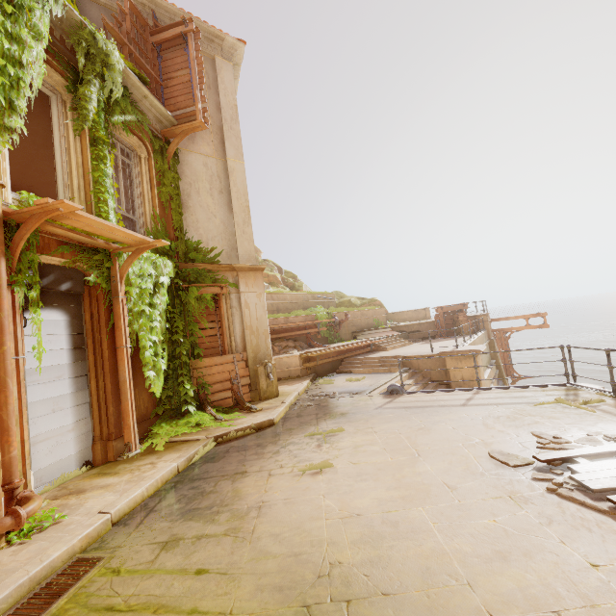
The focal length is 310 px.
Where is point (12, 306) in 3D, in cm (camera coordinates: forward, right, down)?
(465, -447, -2)

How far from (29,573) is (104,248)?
5440mm

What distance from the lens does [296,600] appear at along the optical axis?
2619mm

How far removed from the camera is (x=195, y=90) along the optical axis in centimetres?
922

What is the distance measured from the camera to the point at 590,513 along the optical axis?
10.5 feet

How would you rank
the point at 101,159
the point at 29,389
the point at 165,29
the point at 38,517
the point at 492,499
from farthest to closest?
the point at 165,29, the point at 101,159, the point at 29,389, the point at 38,517, the point at 492,499

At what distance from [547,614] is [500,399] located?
5905 mm

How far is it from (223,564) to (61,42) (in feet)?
31.3

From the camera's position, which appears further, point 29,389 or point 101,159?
point 101,159

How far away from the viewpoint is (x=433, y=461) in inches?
187

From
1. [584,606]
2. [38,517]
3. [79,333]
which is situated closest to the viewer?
[584,606]

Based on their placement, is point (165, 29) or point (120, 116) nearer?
point (120, 116)

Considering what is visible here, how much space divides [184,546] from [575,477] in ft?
15.2

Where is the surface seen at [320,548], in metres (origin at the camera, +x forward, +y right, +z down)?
(3.20, 0.13, 2.50)

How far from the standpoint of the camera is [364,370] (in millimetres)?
14055

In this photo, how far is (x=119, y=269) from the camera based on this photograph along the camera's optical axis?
6.78m

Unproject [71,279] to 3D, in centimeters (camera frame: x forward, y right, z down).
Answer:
(604, -464, -56)

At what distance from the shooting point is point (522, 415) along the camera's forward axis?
620 centimetres

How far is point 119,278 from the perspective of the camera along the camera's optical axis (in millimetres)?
6730

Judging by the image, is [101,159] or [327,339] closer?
[101,159]

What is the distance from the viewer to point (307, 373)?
1410cm

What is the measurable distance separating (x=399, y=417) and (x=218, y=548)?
4809mm

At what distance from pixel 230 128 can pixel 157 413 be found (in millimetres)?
9752
